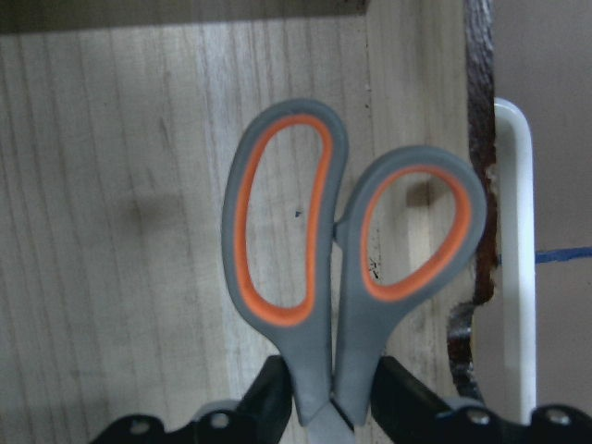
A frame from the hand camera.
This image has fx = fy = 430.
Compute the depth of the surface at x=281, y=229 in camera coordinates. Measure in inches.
Maybe 7.8 inches.
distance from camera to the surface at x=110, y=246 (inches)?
That's 7.5 inches.
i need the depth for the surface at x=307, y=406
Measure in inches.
It's 5.4 inches away.
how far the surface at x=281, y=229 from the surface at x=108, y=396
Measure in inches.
Around 4.4 inches.
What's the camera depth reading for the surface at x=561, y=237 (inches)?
Around 12.7 inches.
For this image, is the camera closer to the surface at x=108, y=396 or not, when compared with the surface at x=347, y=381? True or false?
False.
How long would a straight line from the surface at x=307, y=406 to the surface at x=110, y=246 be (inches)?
Around 4.4 inches.
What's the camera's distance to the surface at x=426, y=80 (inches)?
The camera is 5.9 inches from the surface at x=426, y=80.
